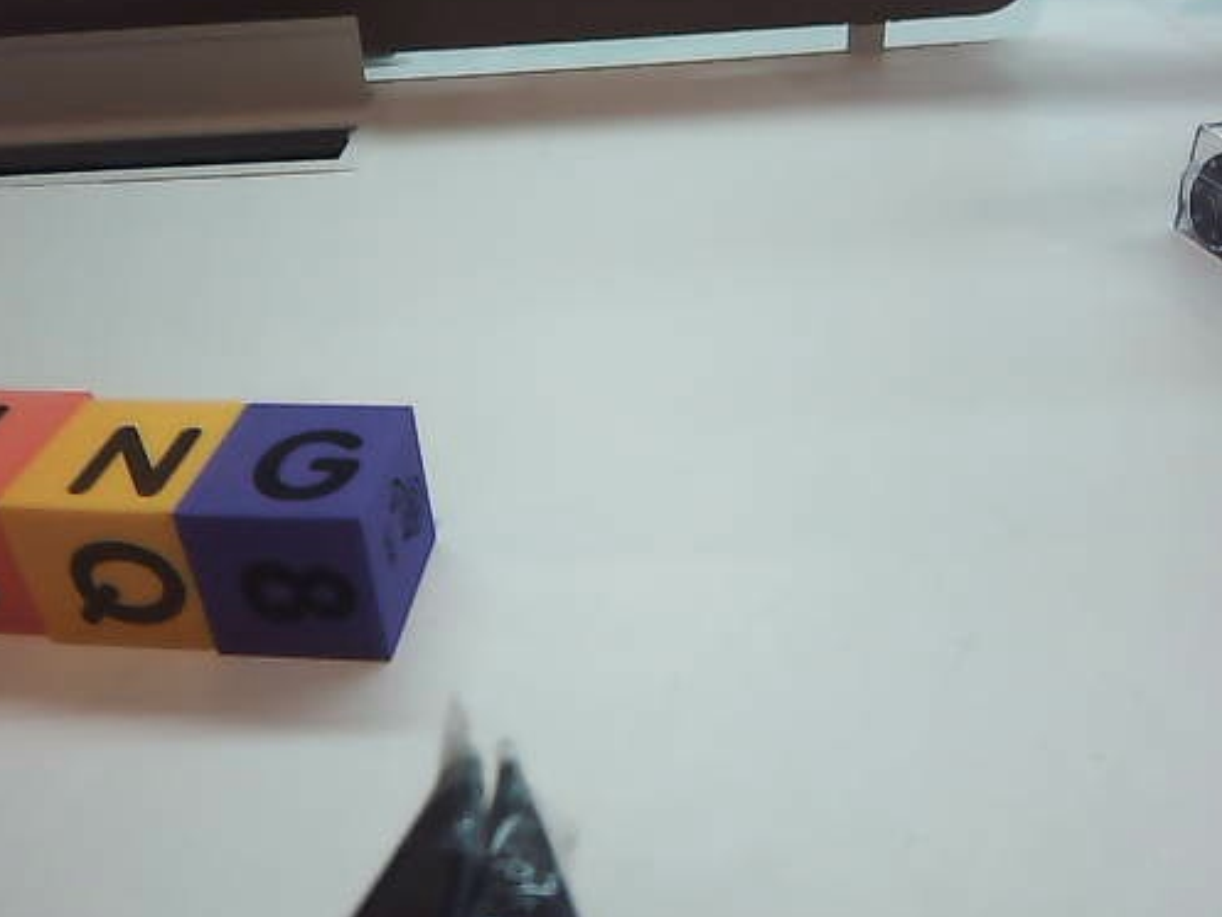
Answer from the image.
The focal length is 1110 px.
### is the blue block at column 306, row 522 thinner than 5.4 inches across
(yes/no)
Yes.

